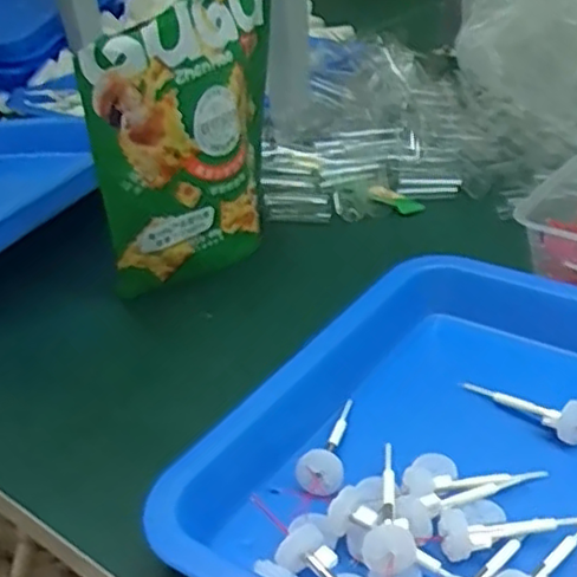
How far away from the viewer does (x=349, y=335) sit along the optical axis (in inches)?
16.10

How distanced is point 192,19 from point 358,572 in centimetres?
32.6

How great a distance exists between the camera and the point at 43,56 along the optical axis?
2.929 feet

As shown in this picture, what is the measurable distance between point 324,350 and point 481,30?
41.1cm

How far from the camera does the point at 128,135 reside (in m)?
0.45

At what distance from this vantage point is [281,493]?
35.0cm

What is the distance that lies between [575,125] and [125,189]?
36.8 centimetres

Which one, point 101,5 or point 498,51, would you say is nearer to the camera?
point 498,51

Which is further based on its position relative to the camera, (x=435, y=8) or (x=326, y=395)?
(x=435, y=8)

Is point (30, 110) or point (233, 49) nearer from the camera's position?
point (233, 49)

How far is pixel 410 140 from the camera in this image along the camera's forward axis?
0.62 m

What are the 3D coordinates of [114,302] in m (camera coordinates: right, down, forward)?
(-0.118, 0.010, 0.526)

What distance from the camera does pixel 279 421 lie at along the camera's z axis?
369 millimetres

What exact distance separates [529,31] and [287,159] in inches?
9.16

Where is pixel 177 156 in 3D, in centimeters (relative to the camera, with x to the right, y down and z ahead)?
(-6.8, -8.1, 47.9)

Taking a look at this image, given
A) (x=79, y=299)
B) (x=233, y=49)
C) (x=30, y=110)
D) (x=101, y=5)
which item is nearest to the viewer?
(x=233, y=49)

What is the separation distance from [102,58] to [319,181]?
24.4 cm

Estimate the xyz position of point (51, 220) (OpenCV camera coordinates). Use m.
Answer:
(-0.163, -0.046, 0.539)

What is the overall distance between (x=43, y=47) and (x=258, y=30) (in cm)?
45.4

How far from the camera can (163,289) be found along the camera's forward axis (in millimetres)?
517

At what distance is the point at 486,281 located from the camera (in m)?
0.44

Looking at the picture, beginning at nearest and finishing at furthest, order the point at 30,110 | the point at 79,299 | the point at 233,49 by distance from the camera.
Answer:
the point at 233,49 < the point at 79,299 < the point at 30,110

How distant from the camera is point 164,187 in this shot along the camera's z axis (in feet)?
1.57
